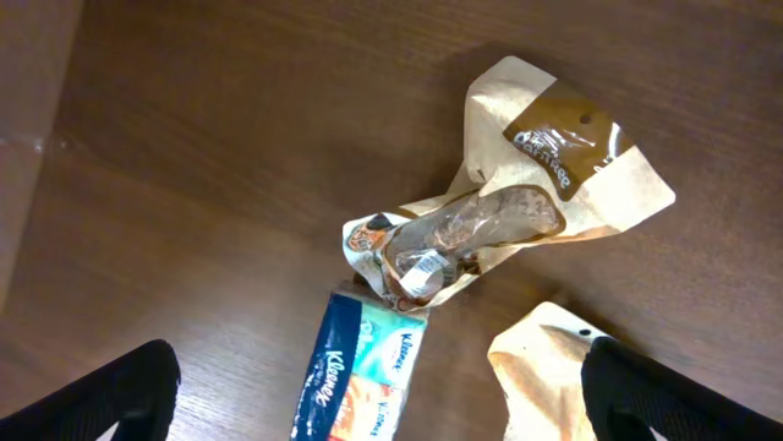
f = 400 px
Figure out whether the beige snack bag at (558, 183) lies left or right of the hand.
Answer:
right
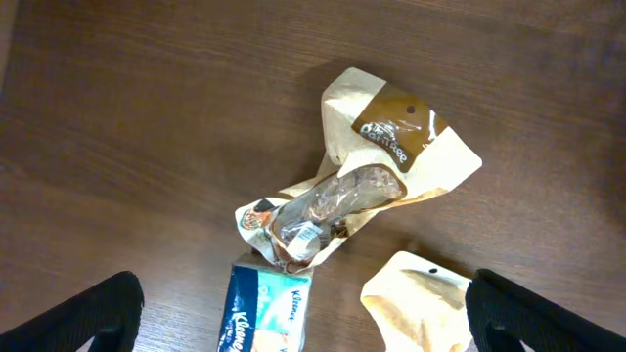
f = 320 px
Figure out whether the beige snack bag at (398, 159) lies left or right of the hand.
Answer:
right
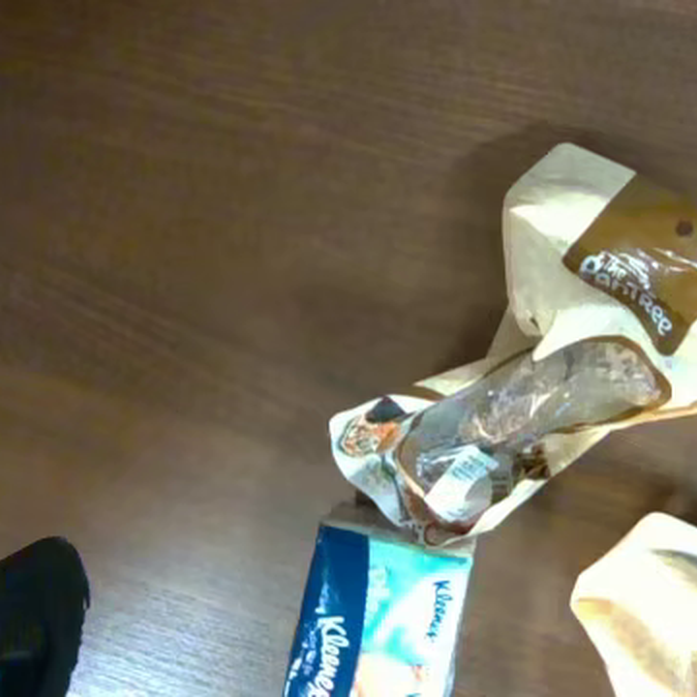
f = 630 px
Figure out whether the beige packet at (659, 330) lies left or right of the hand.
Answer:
right
